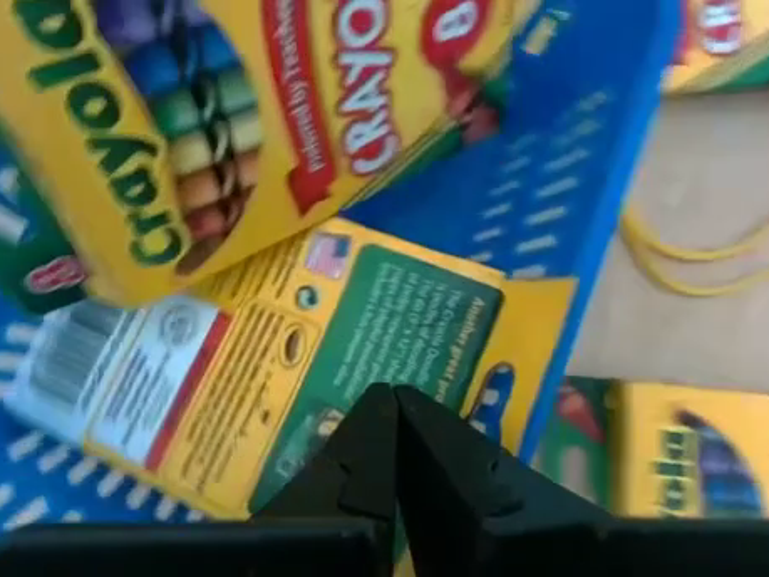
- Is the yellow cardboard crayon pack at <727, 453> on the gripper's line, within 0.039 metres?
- No
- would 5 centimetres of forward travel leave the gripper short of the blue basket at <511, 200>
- No
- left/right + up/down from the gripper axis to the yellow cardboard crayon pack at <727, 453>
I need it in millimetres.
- Right: 85 millimetres and down: 24 millimetres
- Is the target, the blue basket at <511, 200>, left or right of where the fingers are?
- Right
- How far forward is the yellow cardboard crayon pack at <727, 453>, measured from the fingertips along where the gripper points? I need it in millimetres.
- Approx. 16 millimetres
